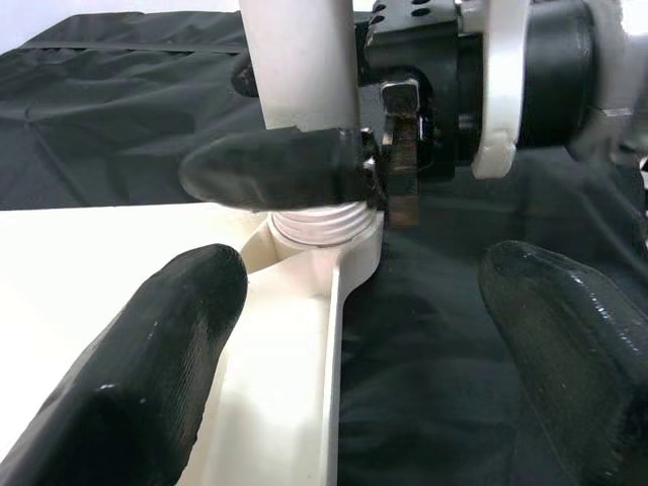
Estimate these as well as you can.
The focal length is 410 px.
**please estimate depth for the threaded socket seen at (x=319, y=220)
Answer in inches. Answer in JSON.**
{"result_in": 7.9}

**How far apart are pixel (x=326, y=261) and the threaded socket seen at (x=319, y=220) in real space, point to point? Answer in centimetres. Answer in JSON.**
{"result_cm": 2.4}

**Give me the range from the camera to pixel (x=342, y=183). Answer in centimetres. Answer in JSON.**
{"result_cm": 12.4}

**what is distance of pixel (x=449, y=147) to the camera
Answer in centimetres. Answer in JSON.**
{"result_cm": 13.4}

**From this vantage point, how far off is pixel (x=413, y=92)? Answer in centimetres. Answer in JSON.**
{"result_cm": 12.0}

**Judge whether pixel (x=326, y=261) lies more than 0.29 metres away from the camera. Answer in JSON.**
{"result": false}

